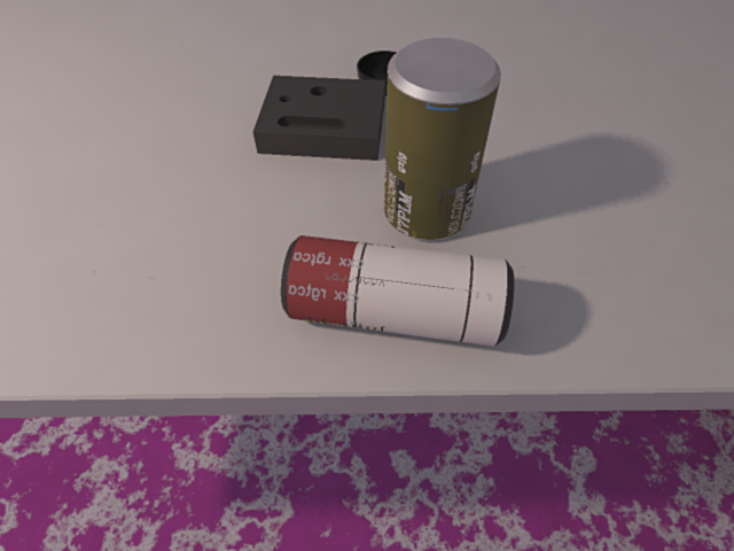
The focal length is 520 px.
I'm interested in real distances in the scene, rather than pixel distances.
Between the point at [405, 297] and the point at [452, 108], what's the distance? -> 10.8 centimetres.
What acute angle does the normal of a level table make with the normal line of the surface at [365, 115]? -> 0°.
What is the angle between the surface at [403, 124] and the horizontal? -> 90°.
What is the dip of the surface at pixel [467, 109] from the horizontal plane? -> 90°.
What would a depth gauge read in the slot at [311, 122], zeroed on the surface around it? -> 0.8 centimetres.
